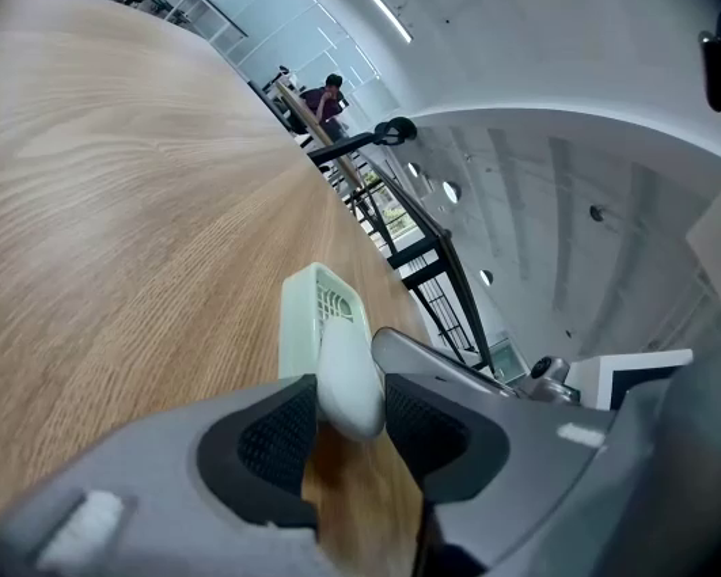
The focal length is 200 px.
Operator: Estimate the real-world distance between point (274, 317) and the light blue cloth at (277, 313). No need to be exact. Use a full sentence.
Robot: I don't see a light blue cloth.
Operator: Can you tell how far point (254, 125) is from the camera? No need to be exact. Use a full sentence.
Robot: The distance between the lens and point (254, 125) is 0.27 m.
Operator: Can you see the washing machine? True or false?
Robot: false
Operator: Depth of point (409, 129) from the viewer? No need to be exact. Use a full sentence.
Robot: Point (409, 129) is at a depth of 0.80 m.
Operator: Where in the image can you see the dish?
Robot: (307, 308)
